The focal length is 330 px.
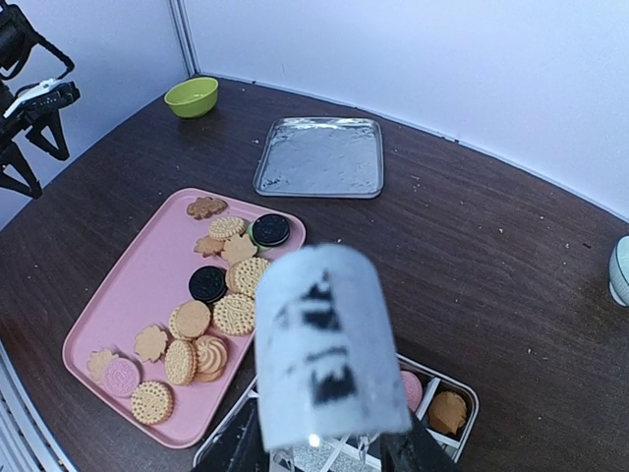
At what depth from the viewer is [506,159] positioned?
51.1 centimetres

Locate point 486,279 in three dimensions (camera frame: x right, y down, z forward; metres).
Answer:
(0.201, 0.056, 0.367)

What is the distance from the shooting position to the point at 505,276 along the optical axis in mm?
367

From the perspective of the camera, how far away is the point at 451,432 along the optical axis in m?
0.229

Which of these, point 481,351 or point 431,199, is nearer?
point 481,351

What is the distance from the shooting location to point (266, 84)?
2.379 ft

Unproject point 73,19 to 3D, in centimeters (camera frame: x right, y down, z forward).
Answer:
(-51.1, -44.4, 45.8)

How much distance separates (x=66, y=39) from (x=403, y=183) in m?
0.726

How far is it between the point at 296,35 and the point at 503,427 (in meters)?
0.708

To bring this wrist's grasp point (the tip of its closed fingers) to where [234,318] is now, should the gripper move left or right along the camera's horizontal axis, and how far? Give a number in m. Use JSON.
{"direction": "left", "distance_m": 0.090}

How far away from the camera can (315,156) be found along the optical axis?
51.2 centimetres

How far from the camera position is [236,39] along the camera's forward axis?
66.3cm

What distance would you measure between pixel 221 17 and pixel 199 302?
0.645m

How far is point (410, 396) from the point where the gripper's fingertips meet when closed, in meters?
0.196

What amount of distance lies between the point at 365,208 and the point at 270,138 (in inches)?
8.61

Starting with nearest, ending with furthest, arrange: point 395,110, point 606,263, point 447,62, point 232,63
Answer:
point 606,263, point 447,62, point 395,110, point 232,63

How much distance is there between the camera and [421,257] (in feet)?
1.287

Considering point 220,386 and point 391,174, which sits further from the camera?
point 391,174

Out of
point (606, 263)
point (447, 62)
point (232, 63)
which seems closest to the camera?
point (606, 263)

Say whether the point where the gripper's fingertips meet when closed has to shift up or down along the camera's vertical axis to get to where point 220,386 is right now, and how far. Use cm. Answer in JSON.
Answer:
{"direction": "down", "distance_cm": 9.8}

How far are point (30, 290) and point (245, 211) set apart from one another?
369mm

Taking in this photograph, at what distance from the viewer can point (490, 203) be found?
44.5cm

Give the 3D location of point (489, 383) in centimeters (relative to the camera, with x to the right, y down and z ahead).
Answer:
(17.6, 15.5, 29.0)

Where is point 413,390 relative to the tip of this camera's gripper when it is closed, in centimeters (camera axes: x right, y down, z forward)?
(7.8, 8.0, 16.4)

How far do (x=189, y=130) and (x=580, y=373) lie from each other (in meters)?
0.731

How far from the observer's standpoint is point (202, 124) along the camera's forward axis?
60.1cm

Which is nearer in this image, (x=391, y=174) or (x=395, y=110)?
(x=391, y=174)
